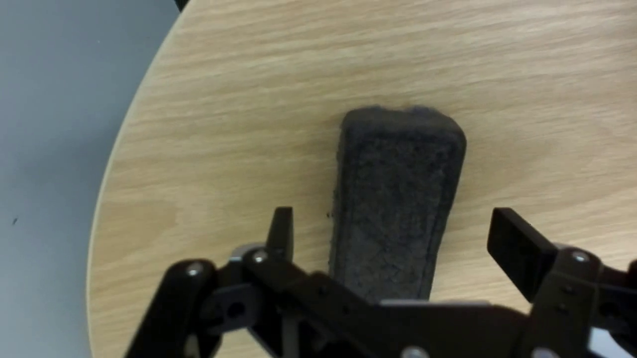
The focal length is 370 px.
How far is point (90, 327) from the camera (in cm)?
22.2
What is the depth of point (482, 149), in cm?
17.0
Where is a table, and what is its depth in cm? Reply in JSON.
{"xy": [174, 149], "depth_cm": 16.9}
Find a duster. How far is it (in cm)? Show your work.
Location: (393, 199)
Opposite edges: (334, 195), (449, 211)
Apparent span = √((449 - 334)² + (211 - 195)²) = 116 px
Actual span ≈ 5.1 cm
Distance from the camera = focal length × actual span / apparent span = 370 × 5.1 / 116 = 16.3 cm
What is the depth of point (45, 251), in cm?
28.7
